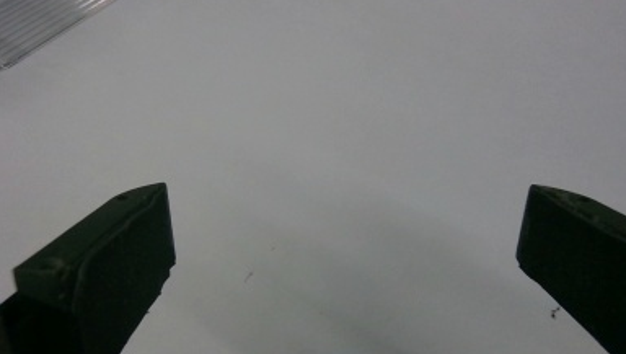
| Euclidean distance the surface at [295, 97] to the surface at [454, 330] | 0.18 m. |
| the surface at [408, 235] depth | 0.19 m. |
| closest between the surface at [295, 97] and the surface at [300, 349] | The surface at [300, 349]. |
| the surface at [613, 131] depth estimate | 0.22 m. |
| estimated depth of the surface at [256, 300] | 0.18 m. |
